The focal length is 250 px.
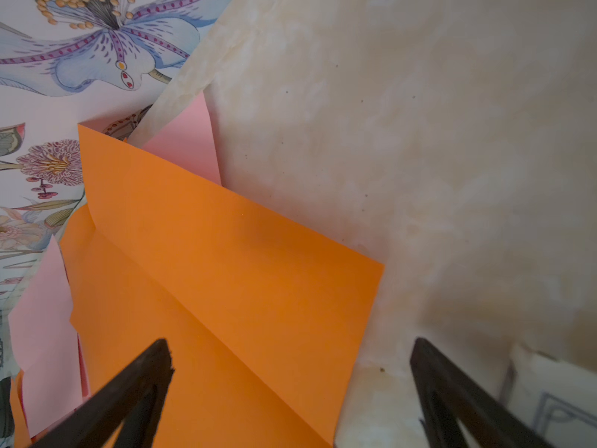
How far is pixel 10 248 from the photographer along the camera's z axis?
38.7 cm

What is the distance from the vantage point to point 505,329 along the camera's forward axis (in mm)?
94

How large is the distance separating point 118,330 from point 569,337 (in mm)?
312

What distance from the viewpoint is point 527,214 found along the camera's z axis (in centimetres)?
9.0

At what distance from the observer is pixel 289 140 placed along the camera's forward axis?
14.5 centimetres

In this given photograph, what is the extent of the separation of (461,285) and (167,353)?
0.116 meters

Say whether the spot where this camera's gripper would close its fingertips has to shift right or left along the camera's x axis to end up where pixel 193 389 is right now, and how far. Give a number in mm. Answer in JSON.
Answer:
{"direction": "left", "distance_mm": 73}

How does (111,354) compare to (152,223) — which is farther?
(111,354)

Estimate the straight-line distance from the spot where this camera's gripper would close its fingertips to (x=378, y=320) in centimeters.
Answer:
4.5

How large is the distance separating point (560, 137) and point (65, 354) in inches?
20.96

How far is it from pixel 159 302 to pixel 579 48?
26.6cm

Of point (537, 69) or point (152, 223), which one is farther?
point (152, 223)

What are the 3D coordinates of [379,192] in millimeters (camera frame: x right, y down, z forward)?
(37, -14, 118)

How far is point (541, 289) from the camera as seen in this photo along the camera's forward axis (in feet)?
0.290

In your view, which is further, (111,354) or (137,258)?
(111,354)

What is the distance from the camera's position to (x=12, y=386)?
483 millimetres

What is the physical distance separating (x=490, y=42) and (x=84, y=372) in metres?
0.445

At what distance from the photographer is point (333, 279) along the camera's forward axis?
9.7 cm

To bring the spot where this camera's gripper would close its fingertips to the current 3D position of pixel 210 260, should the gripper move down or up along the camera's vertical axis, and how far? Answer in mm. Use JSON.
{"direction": "up", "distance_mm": 27}

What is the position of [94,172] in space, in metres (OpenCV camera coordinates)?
(-0.190, -0.045, 0.224)

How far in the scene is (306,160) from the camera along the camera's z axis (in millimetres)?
139

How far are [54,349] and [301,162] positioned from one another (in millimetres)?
497

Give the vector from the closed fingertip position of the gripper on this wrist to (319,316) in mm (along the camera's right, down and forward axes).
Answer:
(11, -12, 9)

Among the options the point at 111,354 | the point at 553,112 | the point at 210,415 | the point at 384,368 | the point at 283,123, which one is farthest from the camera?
the point at 111,354

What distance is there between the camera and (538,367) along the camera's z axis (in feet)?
0.247

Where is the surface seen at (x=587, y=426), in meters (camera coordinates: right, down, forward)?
(0.076, 0.050, 0.071)

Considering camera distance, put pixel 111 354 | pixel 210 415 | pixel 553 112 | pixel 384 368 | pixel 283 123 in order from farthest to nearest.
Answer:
pixel 111 354
pixel 210 415
pixel 283 123
pixel 384 368
pixel 553 112
